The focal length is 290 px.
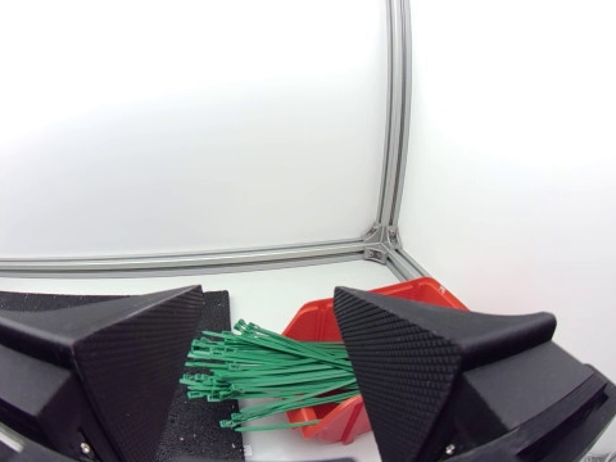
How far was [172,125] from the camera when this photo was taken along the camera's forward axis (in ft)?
1.592

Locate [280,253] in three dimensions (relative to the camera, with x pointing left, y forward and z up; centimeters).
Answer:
(5.8, 62.1, -4.8)

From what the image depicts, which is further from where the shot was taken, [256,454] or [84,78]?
[84,78]

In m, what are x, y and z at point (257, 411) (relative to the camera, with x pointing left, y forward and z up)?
(0.044, 0.243, -0.177)

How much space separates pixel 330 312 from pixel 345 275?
0.278m

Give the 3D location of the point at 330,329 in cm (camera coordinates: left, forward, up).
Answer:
(-3.1, 35.8, -12.5)

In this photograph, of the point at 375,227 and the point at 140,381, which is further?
the point at 375,227

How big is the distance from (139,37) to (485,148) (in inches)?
25.00

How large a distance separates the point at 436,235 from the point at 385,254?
5.74 inches

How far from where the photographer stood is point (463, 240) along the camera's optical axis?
0.463 m

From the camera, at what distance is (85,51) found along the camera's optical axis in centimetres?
35.9

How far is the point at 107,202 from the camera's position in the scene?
50.6 cm

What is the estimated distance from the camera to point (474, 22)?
321 millimetres

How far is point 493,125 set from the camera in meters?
0.358

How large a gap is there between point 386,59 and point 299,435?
26.95 inches

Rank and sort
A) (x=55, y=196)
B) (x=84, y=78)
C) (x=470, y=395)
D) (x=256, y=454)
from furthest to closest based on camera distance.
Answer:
(x=55, y=196)
(x=84, y=78)
(x=256, y=454)
(x=470, y=395)

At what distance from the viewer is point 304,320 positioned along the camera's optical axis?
1.112ft

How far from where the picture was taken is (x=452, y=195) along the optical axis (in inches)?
18.92

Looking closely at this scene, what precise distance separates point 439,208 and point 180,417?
541mm

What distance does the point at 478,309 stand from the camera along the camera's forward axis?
430mm

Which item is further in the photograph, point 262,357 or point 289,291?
point 289,291

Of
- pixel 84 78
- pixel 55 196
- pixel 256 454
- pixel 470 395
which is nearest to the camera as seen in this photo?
pixel 470 395

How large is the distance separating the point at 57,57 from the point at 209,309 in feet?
1.959
